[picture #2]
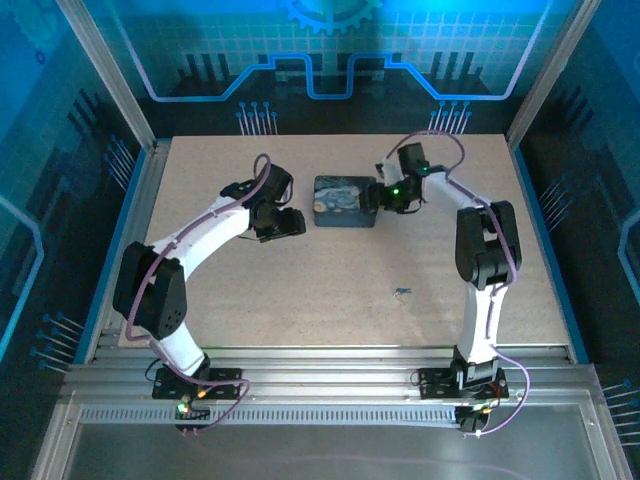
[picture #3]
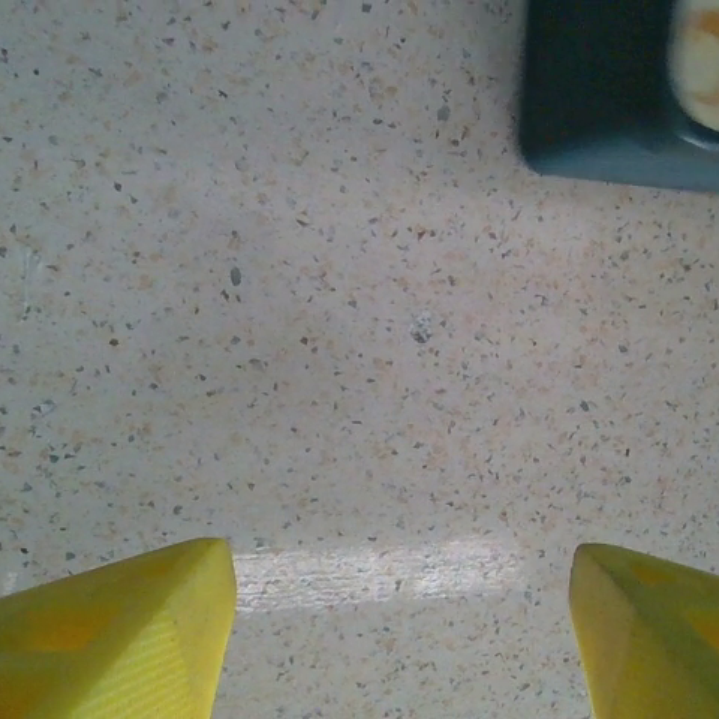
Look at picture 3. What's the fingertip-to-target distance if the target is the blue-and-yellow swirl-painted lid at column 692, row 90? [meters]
roughly 0.12 m
